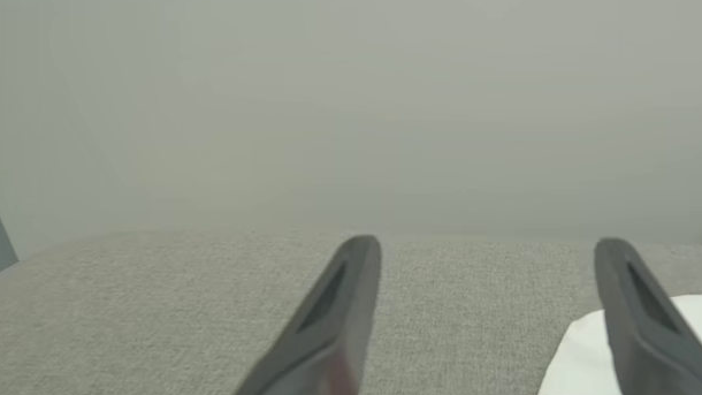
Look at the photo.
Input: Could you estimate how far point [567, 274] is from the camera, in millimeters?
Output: The depth is 336 mm.
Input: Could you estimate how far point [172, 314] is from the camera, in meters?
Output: I'd say 0.353 m.
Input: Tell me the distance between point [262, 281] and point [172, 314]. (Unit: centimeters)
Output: Looks like 5.2 cm.
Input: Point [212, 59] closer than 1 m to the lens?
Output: Yep.
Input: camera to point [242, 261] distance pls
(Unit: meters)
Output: The depth is 0.403 m.
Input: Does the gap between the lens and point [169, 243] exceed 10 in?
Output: Yep.
